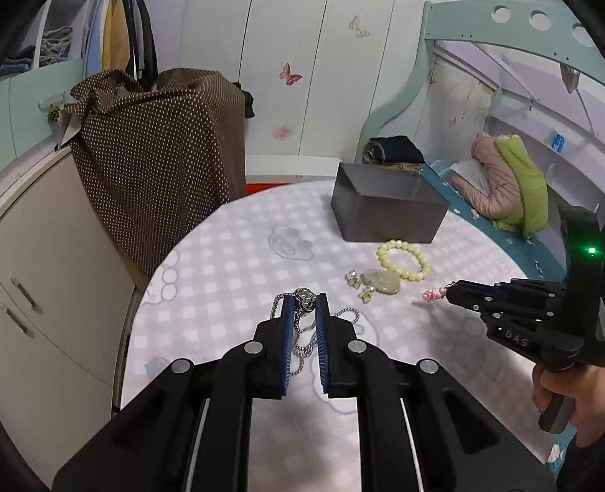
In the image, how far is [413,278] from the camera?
9.82 inches

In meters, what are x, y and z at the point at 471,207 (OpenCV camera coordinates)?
(1.018, -0.230, 1.139)

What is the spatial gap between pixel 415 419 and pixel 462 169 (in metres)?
1.604

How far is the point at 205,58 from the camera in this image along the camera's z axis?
0.865m

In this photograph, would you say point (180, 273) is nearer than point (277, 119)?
Yes

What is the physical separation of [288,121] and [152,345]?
1343 millimetres

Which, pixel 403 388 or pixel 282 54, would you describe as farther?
pixel 282 54

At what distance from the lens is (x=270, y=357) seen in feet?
0.245

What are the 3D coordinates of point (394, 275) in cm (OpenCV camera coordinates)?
(10.1, 3.3, 24.6)

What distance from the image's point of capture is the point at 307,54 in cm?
96.8

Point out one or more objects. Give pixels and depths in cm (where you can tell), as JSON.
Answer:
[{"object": "brown dotted cloth", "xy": [162, 149], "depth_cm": 50.4}, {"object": "silver chain necklace", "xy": [305, 299]}, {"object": "beige cabinet", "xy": [43, 264]}, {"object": "pink charm", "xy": [432, 294], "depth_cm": 20.8}]

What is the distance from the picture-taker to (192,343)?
168mm

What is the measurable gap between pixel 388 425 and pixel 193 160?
0.630 metres

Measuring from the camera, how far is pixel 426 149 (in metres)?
1.471

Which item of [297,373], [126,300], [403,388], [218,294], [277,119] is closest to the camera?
[403,388]

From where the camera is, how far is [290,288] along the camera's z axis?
0.227 metres

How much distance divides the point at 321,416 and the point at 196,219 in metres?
0.614

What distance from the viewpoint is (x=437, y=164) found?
1437mm
